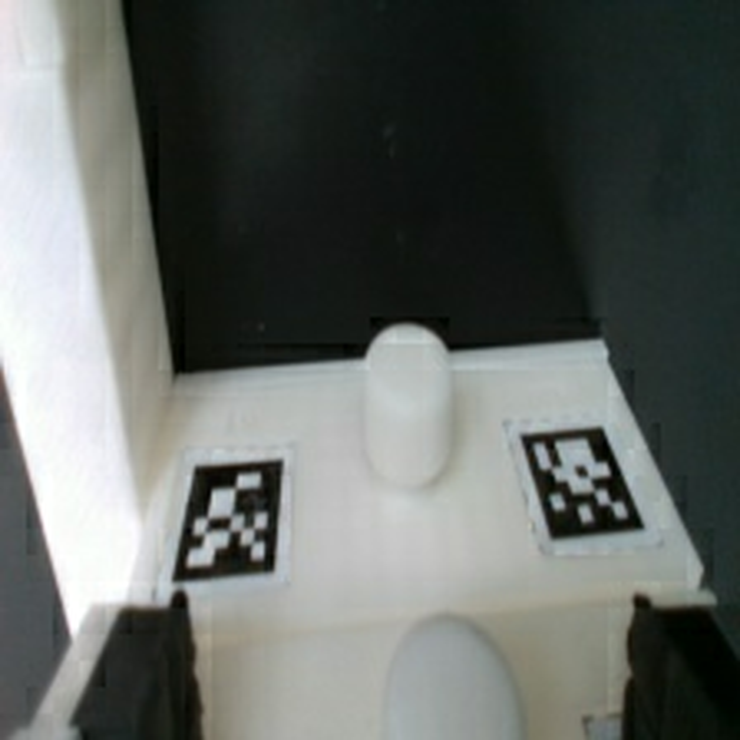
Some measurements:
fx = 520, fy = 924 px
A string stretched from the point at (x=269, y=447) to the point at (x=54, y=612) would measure 0.085 m.
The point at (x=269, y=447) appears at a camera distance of 0.122 m.
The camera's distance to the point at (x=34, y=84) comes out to 0.083 m.
